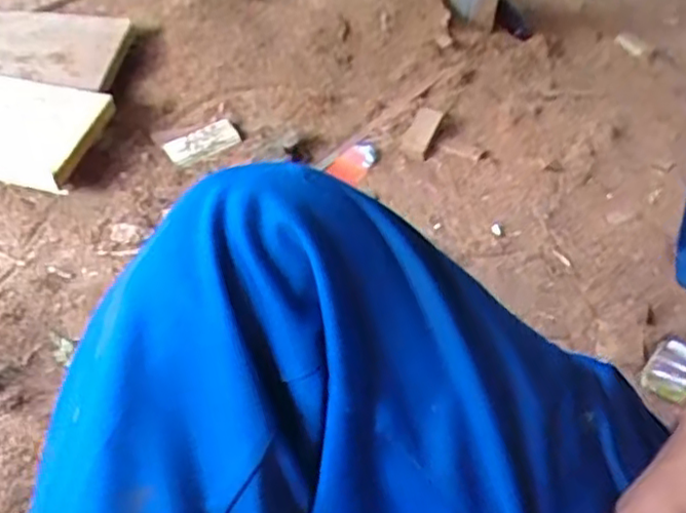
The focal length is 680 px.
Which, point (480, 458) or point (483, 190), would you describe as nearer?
point (480, 458)

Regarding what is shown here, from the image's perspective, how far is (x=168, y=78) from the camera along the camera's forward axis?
1.267 m

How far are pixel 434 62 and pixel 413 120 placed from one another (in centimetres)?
22.7

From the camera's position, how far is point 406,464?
0.324m

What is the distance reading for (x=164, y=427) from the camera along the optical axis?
0.287 metres

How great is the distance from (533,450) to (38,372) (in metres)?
0.662

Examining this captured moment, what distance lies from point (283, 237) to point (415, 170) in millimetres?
974

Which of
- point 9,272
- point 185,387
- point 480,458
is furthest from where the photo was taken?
point 9,272

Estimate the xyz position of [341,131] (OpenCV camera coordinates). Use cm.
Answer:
(-0.3, -23.5, 128.2)

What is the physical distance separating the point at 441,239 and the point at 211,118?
491 millimetres

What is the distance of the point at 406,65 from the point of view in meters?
1.446

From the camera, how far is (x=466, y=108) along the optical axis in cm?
141.7

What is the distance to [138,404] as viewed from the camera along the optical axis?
0.289 metres

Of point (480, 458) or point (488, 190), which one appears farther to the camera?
point (488, 190)

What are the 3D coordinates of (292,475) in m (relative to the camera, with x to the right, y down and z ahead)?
(-0.023, 0.098, 0.304)

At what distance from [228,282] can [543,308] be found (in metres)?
0.773

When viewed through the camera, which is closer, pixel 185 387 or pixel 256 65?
pixel 185 387

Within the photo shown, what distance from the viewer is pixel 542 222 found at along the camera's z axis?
118.0 centimetres

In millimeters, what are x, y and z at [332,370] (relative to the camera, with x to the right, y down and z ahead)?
(-5, 51, 304)

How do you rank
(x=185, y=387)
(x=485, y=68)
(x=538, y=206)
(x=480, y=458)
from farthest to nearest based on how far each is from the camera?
(x=485, y=68)
(x=538, y=206)
(x=480, y=458)
(x=185, y=387)

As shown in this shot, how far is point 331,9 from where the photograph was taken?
1.446 metres

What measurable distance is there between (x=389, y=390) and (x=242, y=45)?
115.2 centimetres

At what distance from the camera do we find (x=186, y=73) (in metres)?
1.272
